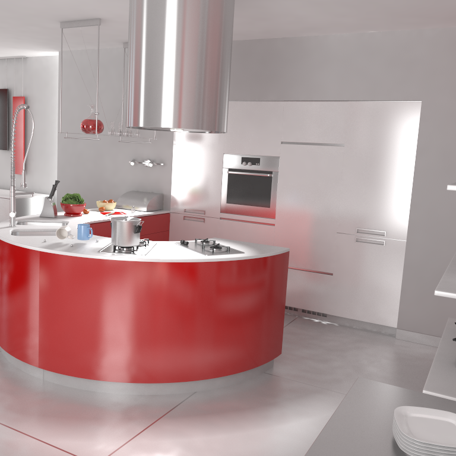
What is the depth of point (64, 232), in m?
3.48
